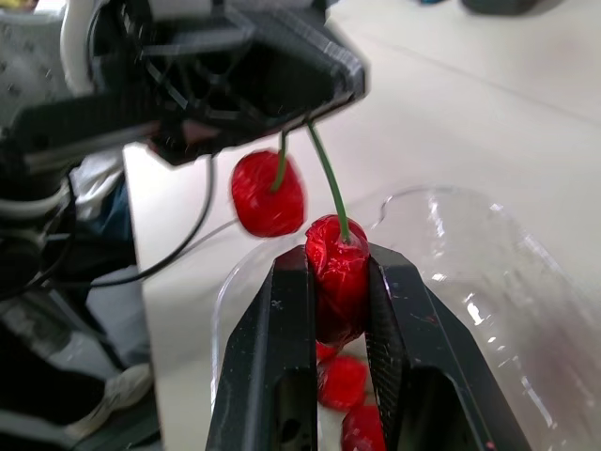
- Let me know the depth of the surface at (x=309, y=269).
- From where the picture was taken, the surface at (x=309, y=269) is about 7.9 centimetres away.
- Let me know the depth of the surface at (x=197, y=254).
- From where the picture was taken, the surface at (x=197, y=254) is about 33.3 centimetres away.
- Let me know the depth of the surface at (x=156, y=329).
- From where the picture was taken, the surface at (x=156, y=329) is about 29.7 centimetres away.
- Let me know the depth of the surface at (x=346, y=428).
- From where the picture was taken, the surface at (x=346, y=428) is about 18.3 centimetres away.
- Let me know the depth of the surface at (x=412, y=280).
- From where the picture was taken, the surface at (x=412, y=280) is about 7.3 centimetres away.
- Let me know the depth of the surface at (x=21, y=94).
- From where the picture was taken, the surface at (x=21, y=94) is about 17.7 centimetres away.
